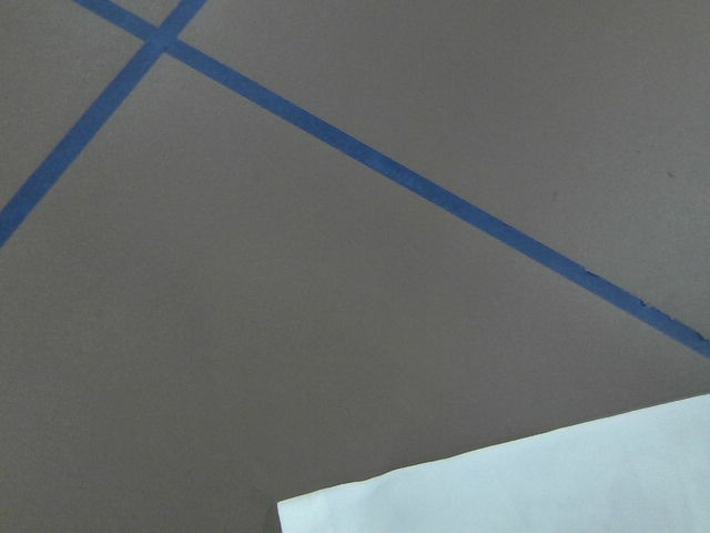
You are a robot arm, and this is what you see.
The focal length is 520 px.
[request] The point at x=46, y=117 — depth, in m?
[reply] The depth is 0.230 meters.
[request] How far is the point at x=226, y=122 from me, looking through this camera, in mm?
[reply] It's about 243 millimeters away.
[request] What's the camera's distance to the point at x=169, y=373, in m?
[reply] Around 0.208 meters.
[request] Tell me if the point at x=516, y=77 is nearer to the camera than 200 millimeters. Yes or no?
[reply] no
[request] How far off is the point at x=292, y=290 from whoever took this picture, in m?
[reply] Maybe 0.225 meters.
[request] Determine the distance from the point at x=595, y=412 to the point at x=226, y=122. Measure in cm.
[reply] Around 21.4 centimeters, point to point.
